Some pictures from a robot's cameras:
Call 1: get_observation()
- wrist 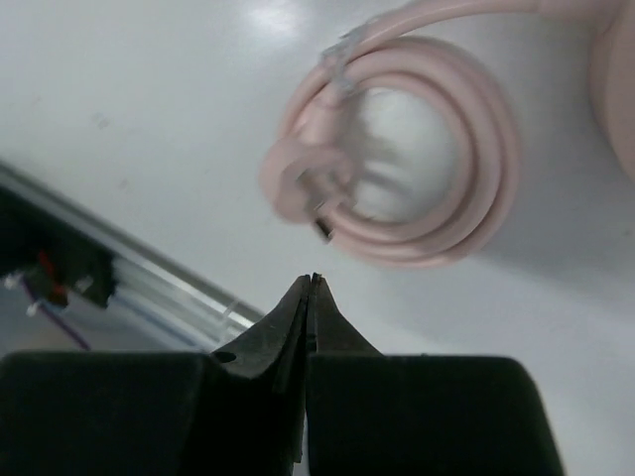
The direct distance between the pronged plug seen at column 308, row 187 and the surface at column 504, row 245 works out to 0.087m.
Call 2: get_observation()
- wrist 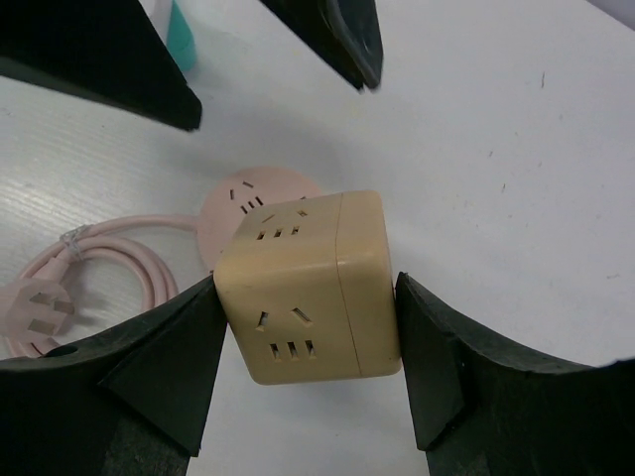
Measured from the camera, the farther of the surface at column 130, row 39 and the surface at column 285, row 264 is the surface at column 130, row 39.
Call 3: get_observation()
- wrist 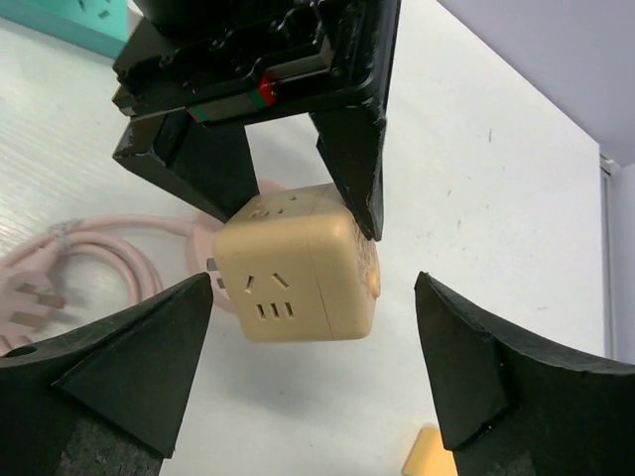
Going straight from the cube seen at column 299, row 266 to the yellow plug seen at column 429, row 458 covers 0.243m.
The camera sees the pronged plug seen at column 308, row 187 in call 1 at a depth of 0.165m.
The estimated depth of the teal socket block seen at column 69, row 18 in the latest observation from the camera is 0.268m.
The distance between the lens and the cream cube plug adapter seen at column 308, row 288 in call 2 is 0.123m.
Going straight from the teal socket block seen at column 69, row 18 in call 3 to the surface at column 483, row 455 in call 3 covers 0.344m.
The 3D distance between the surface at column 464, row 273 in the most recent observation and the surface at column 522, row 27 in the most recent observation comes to 0.387m.
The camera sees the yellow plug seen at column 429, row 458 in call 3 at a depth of 0.304m.
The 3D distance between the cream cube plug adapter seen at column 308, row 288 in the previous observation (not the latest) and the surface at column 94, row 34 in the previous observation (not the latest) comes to 0.116m.
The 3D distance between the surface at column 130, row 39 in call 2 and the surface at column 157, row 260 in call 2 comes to 0.166m.
